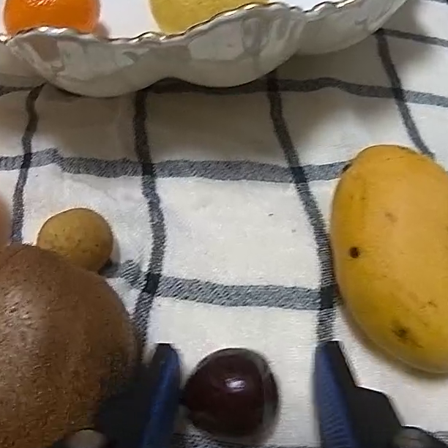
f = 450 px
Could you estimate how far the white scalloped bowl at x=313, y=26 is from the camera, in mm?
about 142 millimeters
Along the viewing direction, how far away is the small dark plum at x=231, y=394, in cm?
about 11.1 centimeters
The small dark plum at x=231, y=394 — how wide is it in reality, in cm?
about 2.5 centimeters
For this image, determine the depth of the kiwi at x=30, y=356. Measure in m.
about 0.092 meters
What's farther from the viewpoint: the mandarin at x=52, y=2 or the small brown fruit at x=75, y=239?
the mandarin
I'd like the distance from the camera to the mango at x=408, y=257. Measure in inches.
about 4.8 inches
